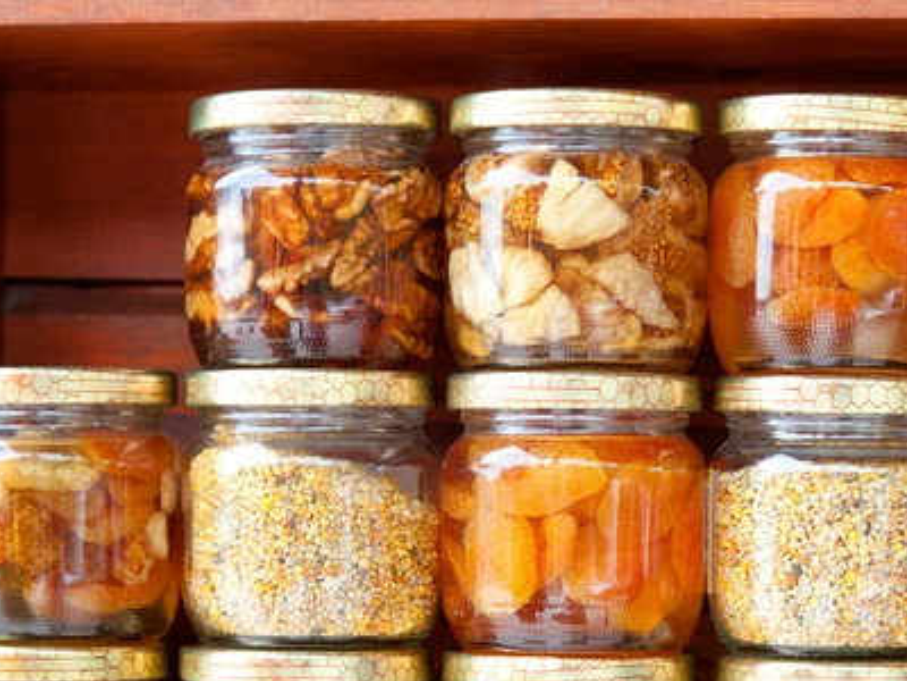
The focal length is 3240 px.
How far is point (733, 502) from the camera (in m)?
1.08
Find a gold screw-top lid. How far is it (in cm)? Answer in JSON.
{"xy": [846, 114], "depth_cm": 106.7}
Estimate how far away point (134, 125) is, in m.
1.21
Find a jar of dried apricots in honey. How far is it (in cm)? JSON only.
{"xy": [842, 237], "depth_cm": 106.2}
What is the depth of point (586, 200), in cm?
106.3
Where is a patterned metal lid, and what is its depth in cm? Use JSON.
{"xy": [574, 110], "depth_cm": 106.9}
